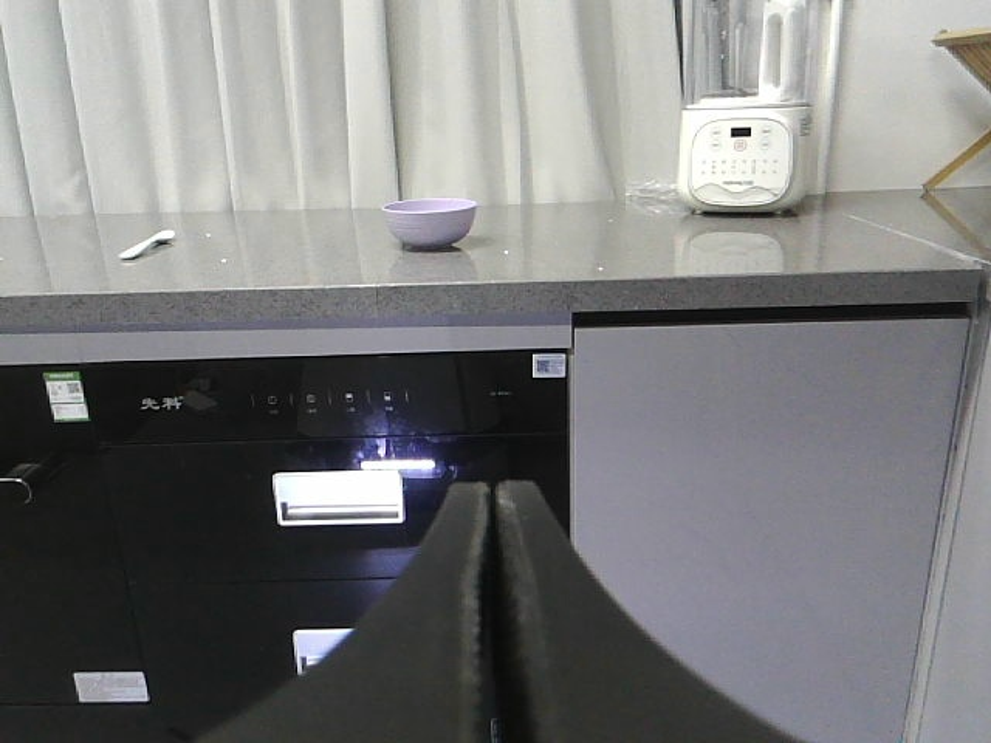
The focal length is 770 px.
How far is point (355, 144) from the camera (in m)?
1.438
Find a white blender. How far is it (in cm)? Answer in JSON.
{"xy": [748, 61], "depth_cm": 123.2}
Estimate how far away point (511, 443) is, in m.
0.948
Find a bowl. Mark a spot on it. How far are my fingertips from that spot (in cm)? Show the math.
Where the fingertips would meet: pixel (493, 539), depth ≈ 12.0 cm
Bowl: pixel (425, 223), depth ≈ 101.1 cm
Forward = object depth − fingertip depth = 101.1 − 12.0 = 89.1 cm
Right of the fingertips ≈ -8.9 cm
Down from the fingertips ≈ -19.4 cm
Distance = √(forward² + right² + down²) = √(89.1² + (-8.9)² + (-19.4)²) = 91.6 cm
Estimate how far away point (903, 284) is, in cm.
86.0
